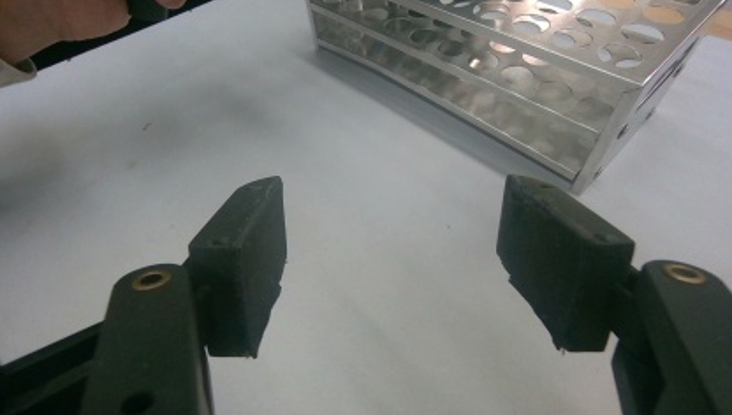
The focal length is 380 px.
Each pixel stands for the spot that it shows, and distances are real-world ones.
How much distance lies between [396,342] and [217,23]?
35.5 centimetres

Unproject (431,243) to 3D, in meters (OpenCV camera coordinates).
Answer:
(0.035, 0.019, 0.206)

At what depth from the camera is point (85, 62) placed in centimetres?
34.7

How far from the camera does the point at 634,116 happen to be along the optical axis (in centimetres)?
19.7

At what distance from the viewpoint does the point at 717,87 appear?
0.264 metres

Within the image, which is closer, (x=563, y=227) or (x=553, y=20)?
(x=563, y=227)

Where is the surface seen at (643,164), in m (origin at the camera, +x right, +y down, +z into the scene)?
(0.166, -0.026, 0.228)

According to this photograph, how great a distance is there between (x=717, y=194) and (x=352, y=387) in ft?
0.730

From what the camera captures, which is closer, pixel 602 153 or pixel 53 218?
pixel 602 153

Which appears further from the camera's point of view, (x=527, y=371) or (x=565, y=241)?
(x=527, y=371)

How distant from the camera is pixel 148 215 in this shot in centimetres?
23.1

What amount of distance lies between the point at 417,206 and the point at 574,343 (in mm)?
146

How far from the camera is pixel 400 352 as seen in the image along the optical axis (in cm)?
17.2

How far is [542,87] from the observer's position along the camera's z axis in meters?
0.205

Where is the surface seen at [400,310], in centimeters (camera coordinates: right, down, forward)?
(1.7, 5.0, 18.4)

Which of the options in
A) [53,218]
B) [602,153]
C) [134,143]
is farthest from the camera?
[134,143]

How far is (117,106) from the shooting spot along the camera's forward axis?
0.990 ft

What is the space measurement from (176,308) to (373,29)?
0.252 meters

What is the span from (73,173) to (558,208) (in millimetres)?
300

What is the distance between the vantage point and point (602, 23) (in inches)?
7.47

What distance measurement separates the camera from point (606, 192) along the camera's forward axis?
218 mm

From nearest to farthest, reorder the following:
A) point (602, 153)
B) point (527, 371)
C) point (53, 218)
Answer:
point (527, 371), point (602, 153), point (53, 218)
